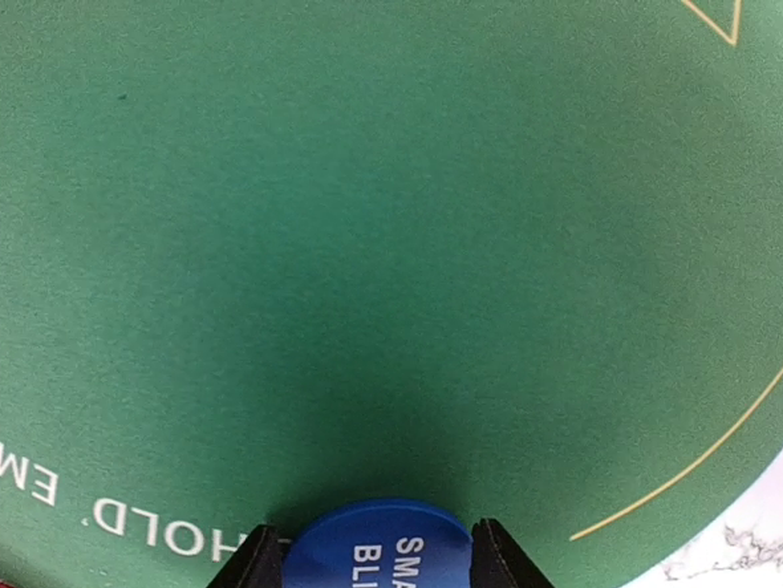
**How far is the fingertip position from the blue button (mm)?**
5 millimetres

